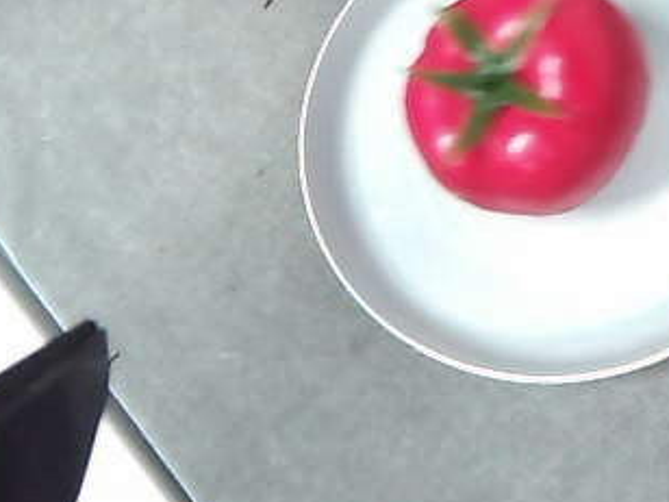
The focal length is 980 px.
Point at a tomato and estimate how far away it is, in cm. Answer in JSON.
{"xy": [526, 94], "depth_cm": 30.7}
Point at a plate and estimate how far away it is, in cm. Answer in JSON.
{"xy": [598, 290], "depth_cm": 32.8}
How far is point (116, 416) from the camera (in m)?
0.37
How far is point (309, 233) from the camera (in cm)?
37.4
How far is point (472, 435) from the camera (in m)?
0.33
